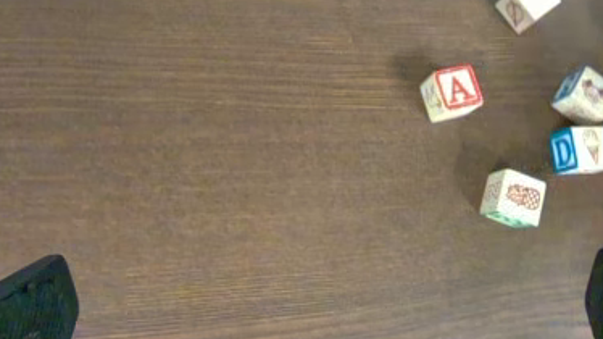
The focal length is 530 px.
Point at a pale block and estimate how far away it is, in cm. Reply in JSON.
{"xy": [515, 191], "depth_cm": 35.3}
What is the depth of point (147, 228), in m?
0.337
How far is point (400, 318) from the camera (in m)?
0.345
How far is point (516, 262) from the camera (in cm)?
36.9
